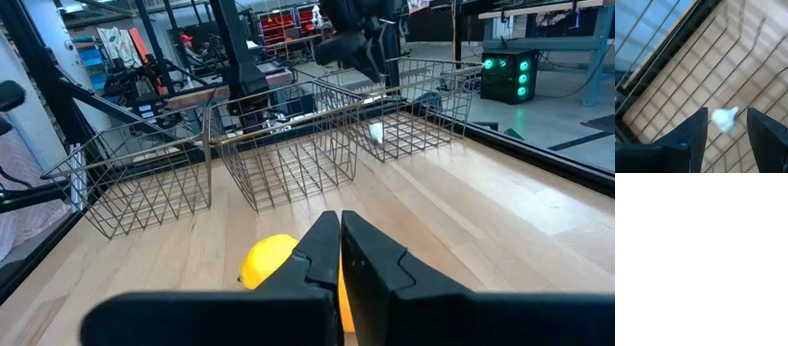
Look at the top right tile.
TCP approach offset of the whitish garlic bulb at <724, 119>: 9.6 centimeters
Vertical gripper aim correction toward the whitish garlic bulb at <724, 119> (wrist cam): down
